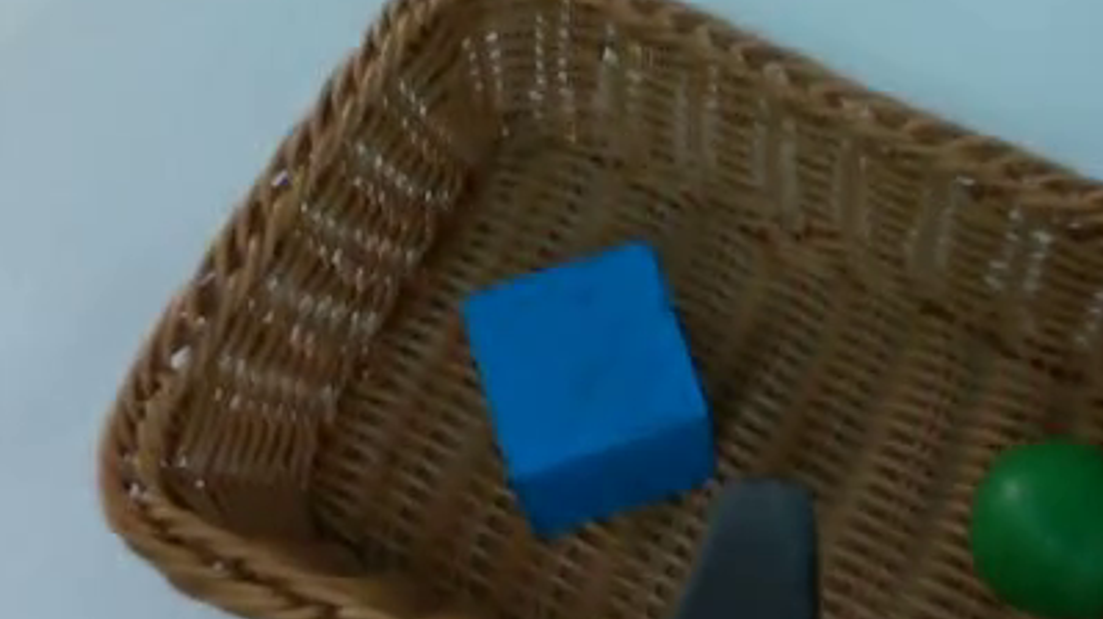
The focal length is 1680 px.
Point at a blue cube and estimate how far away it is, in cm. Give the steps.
Position in the image: (579, 346)
Endpoints: (492, 420), (689, 356)
Apparent span = sqrt((689 - 492)^2 + (420 - 356)^2) = 207 px
Actual span: about 4.9 cm
Distance from the camera = focal length * actual span / apparent span = 1680 * 4.9 / 207 = 39.8 cm
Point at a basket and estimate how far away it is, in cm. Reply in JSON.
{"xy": [910, 299], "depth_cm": 47.2}
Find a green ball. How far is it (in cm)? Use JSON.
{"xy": [1057, 526], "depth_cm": 40.3}
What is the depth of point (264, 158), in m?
0.51
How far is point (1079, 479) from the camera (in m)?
0.41
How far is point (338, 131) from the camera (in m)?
0.44
